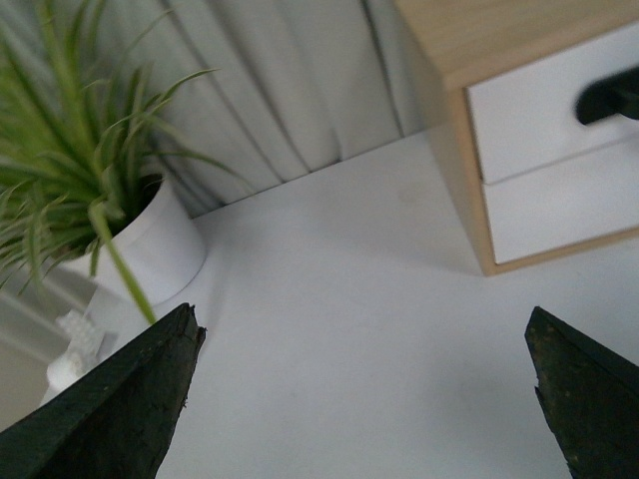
[request] Determine whether the handle seen at (613, 95) is within 60 cm of the end-effector fingertips.
[reply] Yep
[request] The drawer seen at (529, 130) sideways from the fingers: how far?
[reply] 13.5 cm to the right
[request] How far away from the viewer does the drawer seen at (529, 130) sit?
[reply] 27.0 cm
